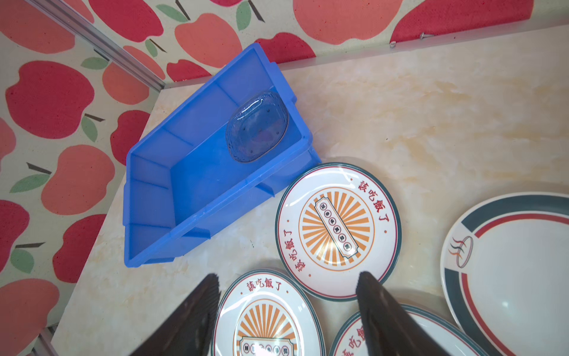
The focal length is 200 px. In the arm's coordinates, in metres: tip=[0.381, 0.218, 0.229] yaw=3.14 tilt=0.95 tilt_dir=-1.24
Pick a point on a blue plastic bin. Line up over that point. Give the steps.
Blue plastic bin: pixel (190, 189)
Where the gripper would land: (350, 269)
Offset right in the image ≈ -0.329 m
Offset up in the image ≈ 0.150 m
Image right, in the arm's axes = (cos(yaw), sin(yaw)) = (cos(3.14), sin(3.14)) = (-1.000, 0.002)
Image up, in the arm's axes = (-sin(yaw), cos(yaw)) = (-0.002, -1.000)
Move = offset right × image right + offset up × image up = -0.329 × (-1.000, 0.002) + 0.150 × (-0.002, -1.000) = (0.329, -0.151) m
Target = tip + move = (0.381, 0.218) + (0.329, -0.151) = (0.710, 0.067) m
Length of the move = √(0.329² + (-0.151)²) = 0.362 m
Lined up before moving (within 0.02 m)? 0.362 ≥ 0.02, so no
